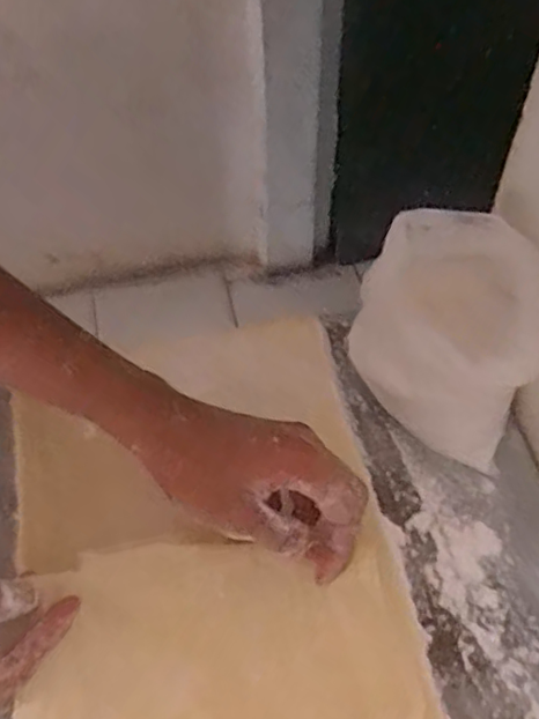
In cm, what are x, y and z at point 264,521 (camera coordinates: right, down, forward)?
(-0.3, 8.9, 38.5)

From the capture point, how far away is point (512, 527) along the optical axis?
447 mm

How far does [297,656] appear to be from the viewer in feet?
1.279

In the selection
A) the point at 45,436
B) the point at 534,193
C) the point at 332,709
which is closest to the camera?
the point at 332,709

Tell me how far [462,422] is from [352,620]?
0.135 metres

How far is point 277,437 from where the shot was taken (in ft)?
1.271

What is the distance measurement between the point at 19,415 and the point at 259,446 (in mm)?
201

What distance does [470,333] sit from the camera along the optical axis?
41.5 cm

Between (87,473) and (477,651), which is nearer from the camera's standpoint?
(477,651)

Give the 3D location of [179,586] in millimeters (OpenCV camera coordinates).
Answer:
(-51, 129, 400)

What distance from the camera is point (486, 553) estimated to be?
0.438 m

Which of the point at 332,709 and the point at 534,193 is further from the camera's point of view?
the point at 534,193

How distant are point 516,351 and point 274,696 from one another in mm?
233

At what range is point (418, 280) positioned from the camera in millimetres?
428

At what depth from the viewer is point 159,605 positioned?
15.58 inches

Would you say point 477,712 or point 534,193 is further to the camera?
point 534,193

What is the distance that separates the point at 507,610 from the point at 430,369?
0.151m

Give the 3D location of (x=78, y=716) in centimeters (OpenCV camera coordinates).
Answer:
(-10.2, 19.0, 37.3)

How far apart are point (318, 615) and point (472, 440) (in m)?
0.146

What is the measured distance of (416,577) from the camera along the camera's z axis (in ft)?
1.421

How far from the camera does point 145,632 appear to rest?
390mm

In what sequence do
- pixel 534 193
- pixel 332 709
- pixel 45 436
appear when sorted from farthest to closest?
pixel 45 436 → pixel 534 193 → pixel 332 709

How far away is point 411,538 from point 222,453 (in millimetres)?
150
